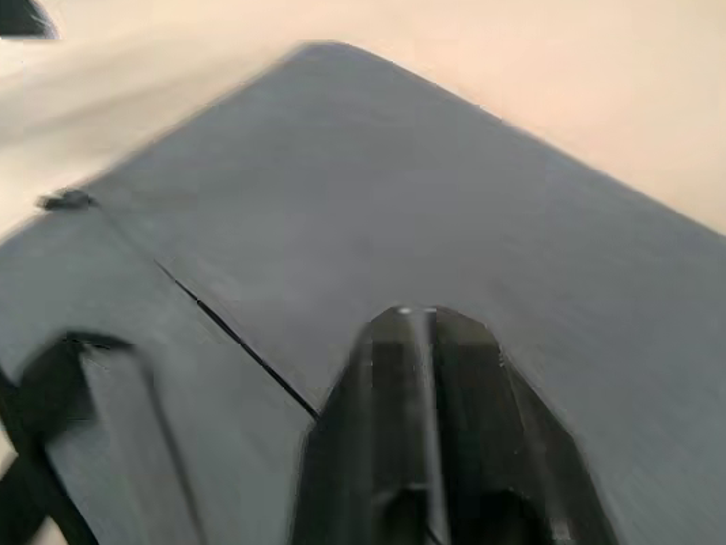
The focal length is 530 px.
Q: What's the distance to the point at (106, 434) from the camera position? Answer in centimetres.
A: 19.6
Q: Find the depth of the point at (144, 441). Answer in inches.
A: 7.6
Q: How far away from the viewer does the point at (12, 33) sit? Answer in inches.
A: 10.3
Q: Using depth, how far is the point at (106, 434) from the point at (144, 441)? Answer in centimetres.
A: 1.6
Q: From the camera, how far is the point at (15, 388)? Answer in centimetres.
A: 22.0
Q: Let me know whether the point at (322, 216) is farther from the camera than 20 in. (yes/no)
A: No.
